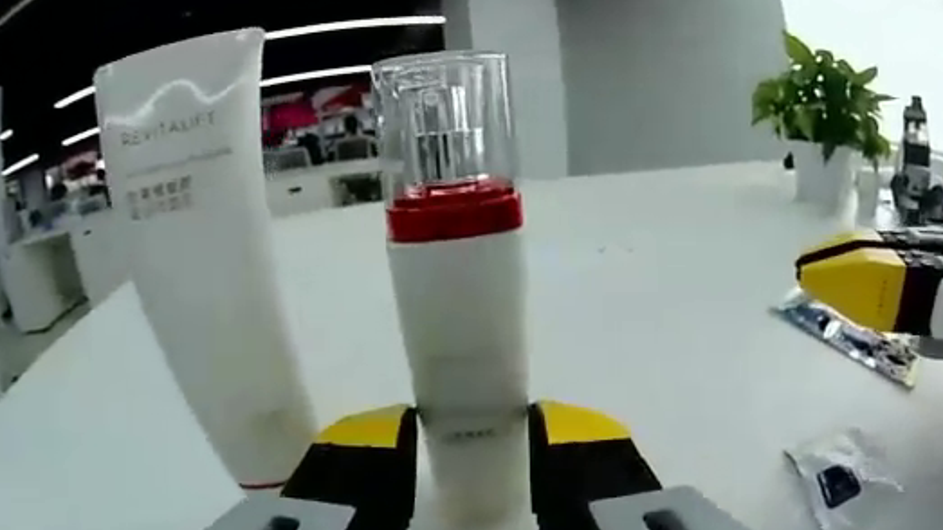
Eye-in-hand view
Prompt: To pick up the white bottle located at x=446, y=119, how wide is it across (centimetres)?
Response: approx. 3.3 cm

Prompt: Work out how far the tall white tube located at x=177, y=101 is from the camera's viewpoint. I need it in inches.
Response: approx. 3.3 in

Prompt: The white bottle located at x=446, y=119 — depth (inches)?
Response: approx. 3.3 in

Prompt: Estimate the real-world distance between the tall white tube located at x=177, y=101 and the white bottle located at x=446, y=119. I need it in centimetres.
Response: approx. 7.9 cm

